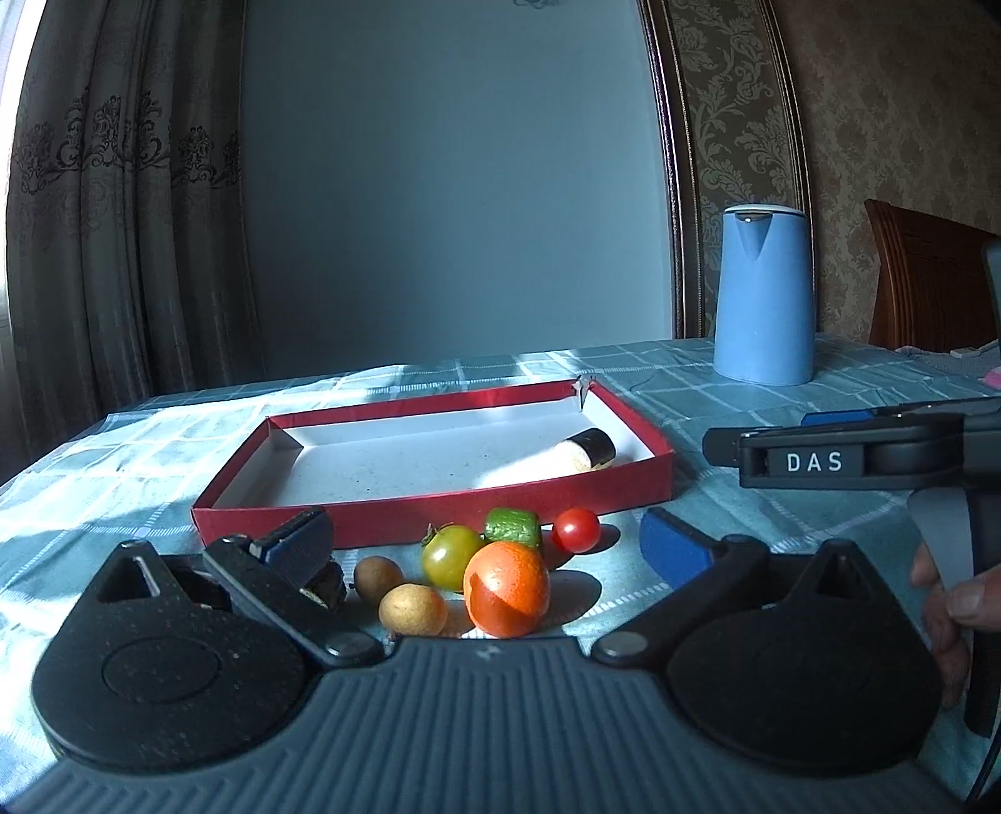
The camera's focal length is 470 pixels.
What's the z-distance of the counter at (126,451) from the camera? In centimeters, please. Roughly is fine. 43 cm.
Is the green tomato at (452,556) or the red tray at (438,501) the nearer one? The green tomato.
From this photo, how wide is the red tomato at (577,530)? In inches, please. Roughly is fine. 1 in.
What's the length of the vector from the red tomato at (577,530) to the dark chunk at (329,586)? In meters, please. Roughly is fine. 0.13 m.
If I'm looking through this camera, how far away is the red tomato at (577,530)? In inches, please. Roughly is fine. 10 in.
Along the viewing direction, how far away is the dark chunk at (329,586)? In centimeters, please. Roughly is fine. 20 cm.
